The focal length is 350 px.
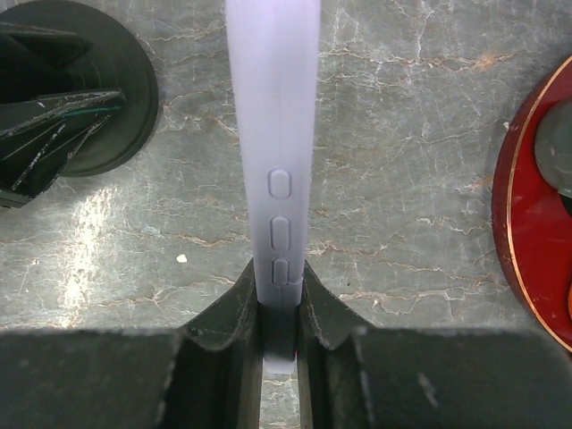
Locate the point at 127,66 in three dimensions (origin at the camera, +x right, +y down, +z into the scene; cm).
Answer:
(-10.2, -9.7, 22.5)

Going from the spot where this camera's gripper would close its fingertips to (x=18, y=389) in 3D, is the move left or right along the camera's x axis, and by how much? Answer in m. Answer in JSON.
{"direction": "left", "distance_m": 0.021}

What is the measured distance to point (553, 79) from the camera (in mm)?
267

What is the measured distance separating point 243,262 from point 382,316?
123 millimetres

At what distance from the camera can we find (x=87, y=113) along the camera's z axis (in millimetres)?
198

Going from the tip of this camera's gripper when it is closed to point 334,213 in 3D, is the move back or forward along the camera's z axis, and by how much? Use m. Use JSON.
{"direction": "forward", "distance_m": 0.124}

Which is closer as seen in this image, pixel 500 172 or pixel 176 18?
pixel 176 18

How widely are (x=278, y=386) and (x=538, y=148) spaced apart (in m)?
0.29

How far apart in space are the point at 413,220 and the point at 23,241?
288mm

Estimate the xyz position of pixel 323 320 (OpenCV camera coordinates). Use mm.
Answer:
(9, 24, 81)

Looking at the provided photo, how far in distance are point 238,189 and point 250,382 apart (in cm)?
19.4

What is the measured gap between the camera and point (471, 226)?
0.968ft

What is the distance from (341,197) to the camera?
27.3 centimetres

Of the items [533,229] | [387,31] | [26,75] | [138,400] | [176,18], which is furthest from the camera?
[533,229]

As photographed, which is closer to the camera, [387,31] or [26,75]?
[26,75]

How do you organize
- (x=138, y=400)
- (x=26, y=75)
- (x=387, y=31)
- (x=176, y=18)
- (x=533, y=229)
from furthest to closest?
(x=533, y=229) → (x=387, y=31) → (x=176, y=18) → (x=26, y=75) → (x=138, y=400)

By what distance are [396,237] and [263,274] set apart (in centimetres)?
21.5

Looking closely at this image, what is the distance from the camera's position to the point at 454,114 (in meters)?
0.28

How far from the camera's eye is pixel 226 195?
25.8cm

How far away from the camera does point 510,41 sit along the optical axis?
0.29 metres

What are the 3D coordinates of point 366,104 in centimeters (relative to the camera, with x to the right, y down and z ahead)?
(6.4, -8.7, 27.1)

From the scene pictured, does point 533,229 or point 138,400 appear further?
point 533,229

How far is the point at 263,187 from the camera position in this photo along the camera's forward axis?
0.231 feet

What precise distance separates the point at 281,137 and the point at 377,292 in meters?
0.25

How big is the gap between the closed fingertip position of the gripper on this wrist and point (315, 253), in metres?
0.13

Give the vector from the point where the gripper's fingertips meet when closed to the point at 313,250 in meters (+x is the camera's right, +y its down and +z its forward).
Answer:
(0.024, 0.007, 0.123)

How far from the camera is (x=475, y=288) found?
300mm
